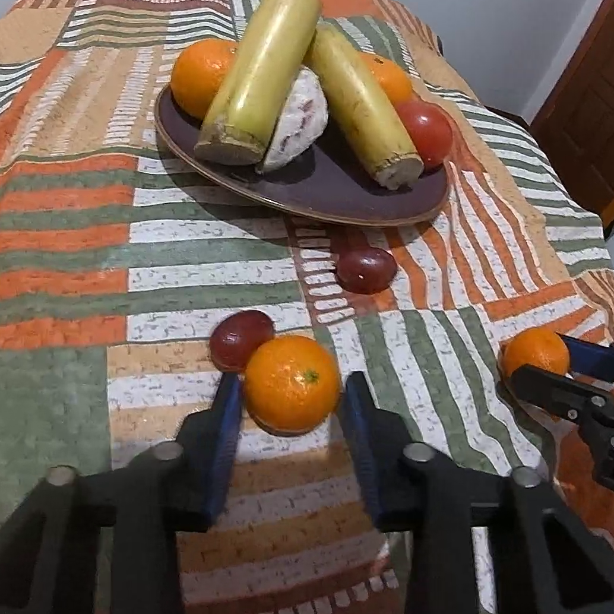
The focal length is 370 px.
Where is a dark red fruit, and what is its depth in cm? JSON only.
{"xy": [239, 338], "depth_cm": 12.9}
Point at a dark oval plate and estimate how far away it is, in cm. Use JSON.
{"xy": [341, 193], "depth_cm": 19.8}
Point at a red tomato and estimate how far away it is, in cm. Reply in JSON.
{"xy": [426, 130], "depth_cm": 20.4}
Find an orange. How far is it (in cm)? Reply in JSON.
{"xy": [291, 386], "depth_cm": 11.2}
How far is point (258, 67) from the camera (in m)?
0.148
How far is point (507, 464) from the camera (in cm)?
12.6
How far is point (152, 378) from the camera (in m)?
0.125
